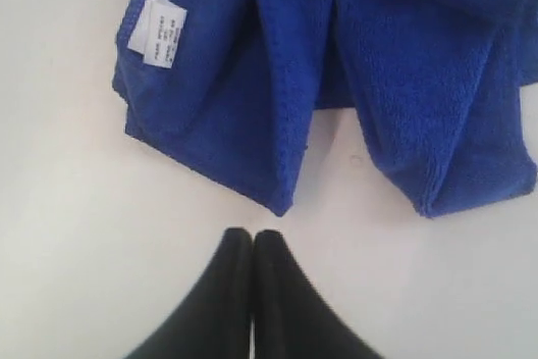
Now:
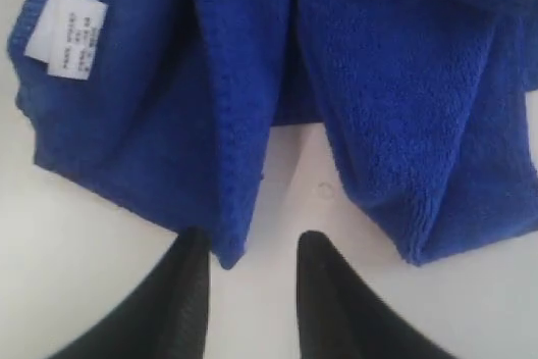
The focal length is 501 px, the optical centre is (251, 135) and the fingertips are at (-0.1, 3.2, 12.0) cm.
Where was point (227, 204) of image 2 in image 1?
[280, 164]
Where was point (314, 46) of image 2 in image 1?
[349, 45]
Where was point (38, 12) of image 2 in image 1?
[137, 15]
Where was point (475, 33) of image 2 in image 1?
[478, 37]
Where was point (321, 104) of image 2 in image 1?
[354, 91]
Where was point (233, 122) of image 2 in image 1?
[287, 102]
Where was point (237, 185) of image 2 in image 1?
[288, 151]
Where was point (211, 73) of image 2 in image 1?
[270, 64]
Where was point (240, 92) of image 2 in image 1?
[292, 80]
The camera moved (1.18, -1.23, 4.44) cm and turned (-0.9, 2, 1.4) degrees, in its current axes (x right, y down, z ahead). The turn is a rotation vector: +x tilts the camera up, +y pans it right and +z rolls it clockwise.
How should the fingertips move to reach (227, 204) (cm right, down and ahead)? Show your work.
Match in image 1: (280, 164)
Lens distortion: small
Corrected for the turn = (280, 164) rotated by (0.9, -2, -1.4) degrees = (263, 156)
Shift in y = 156 − 204 = -48 px
Pixels from centre = 156 − 135 = 21 px
Depth = (focal length × move down − pixels from centre × move ahead) / shift = (501 × (-1.23) − 21 × 4.44) / (-48) = (-616.23 − 93.24) / (-48) = -709.47 / (-48) = 14.8 cm
Right of the camera = (x − centre x) × depth / focal length = (227 − 251) × 14.8 / 501 = -0.7 cm
Down from the camera = (y − centre y) × depth / focal length = (204 − 135) × 14.8 / 501 = 2.0 cm
Offset = (right, down, depth) − fingertips = (-0.7, 2.0, 14.8) − (-0.1, 3.2, 12.0) = (-0.6, -1.2, 2.8) cm
Between the fingers? no
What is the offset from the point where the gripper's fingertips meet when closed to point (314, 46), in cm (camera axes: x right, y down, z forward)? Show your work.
Match in image 1: (349, 45)
Lens distortion: small
Corrected for the turn = (349, 45) rotated by (0.9, -2, -1.4) degrees = (329, 35)
Shift in x = 329 − 314 = 15 px
Pixels from centre = 329 − 251 = 78 px
Depth = (focal length × move right − pixels from centre × move ahead) / shift = (501 × 1.18 − 78 × 4.44) / 15 = (591.18 − 346.32) / 15 = 244.86 / 15 = 16.3 cm
Right of the camera = (x − centre x) × depth / focal length = (314 − 251) × 16.3 / 501 = 2.0 cm
Down from the camera = (y − centre y) × depth / focal length = (46 − 135) × 16.3 / 501 = -2.9 cm
Offset = (right, down, depth) − fingertips = (2.0, -2.9, 16.3) − (-0.1, 3.2, 12.0) = (2.1, -6.1, 4.3) cm
Between the fingers? no
